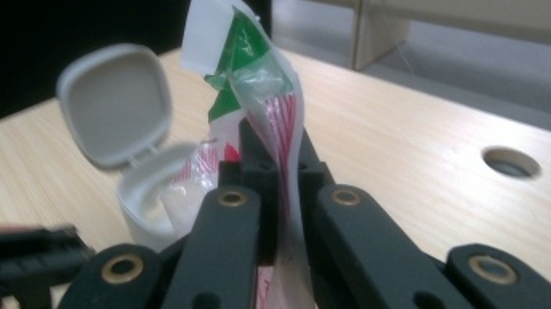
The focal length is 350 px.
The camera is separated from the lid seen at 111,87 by 0.22 m.
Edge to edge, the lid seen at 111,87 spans 0.07 m.
